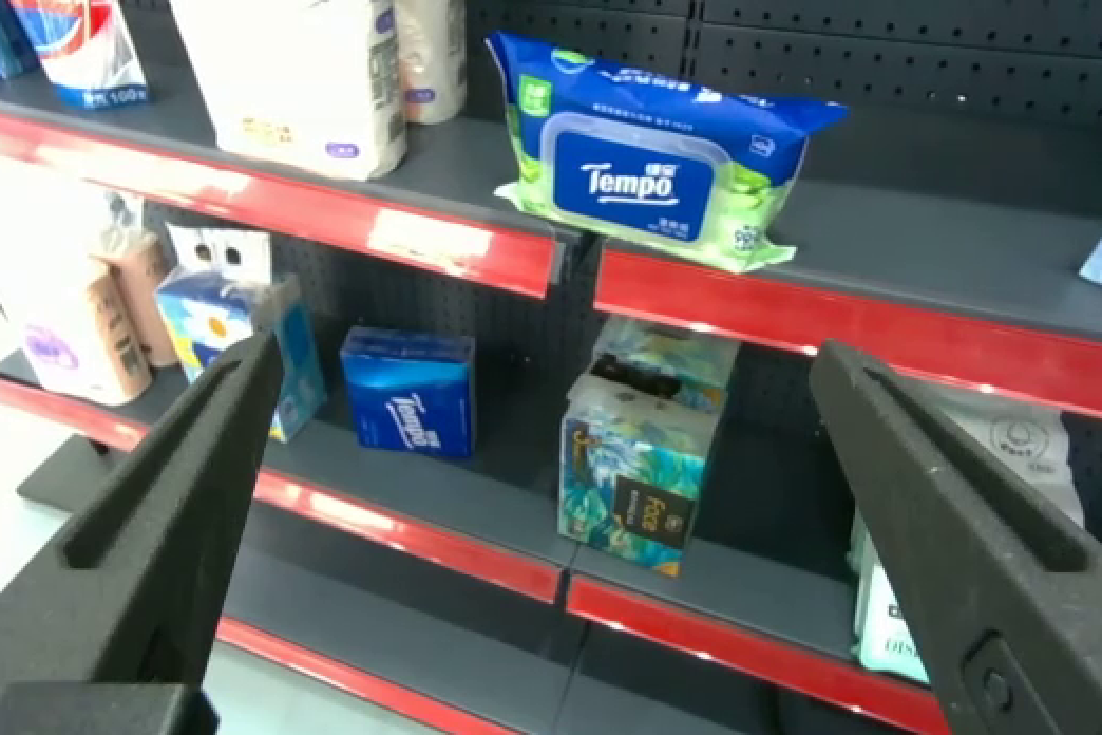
> Does a 0.068 m opening suffice to grasp the teal box located at [634, 436] across its width?
A. No B. Yes
A. No
> width check, the small blue box located at [408, 368] vs 0.1 m: is it wider
A. Yes B. No
A. Yes
> The small blue box located at [408, 368] from the teal box located at [634, 436], distance?
A. 0.40 m B. 0.28 m
B. 0.28 m
